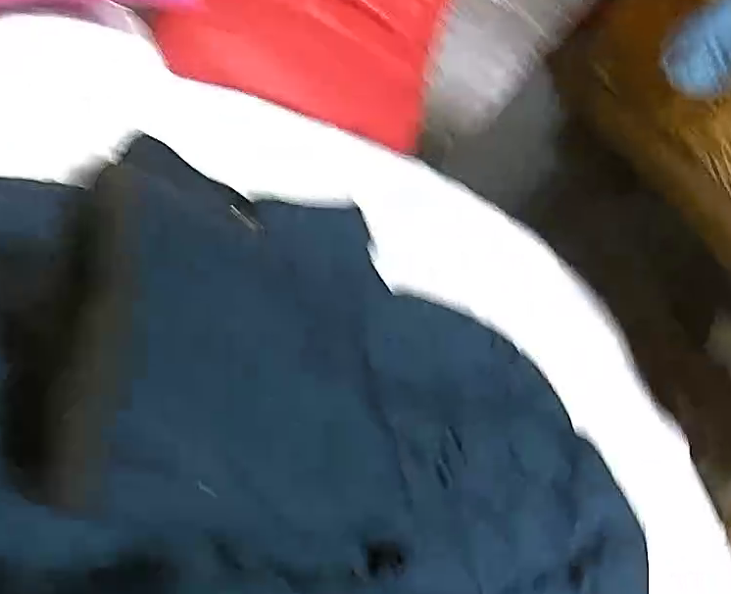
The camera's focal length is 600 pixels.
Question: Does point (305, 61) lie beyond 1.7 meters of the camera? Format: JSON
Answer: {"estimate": false}

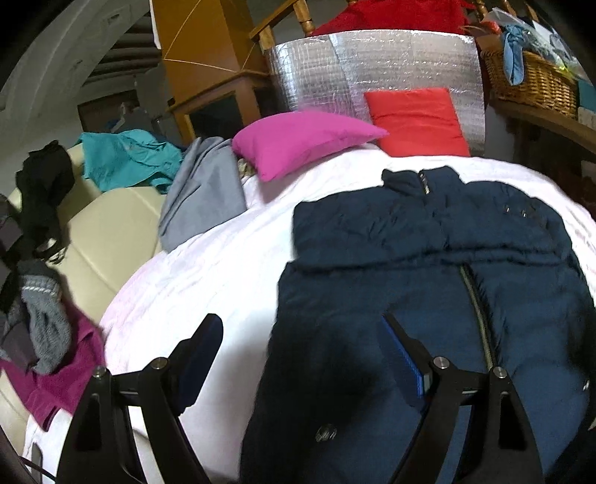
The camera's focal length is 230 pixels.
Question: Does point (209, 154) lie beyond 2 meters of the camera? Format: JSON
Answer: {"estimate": false}

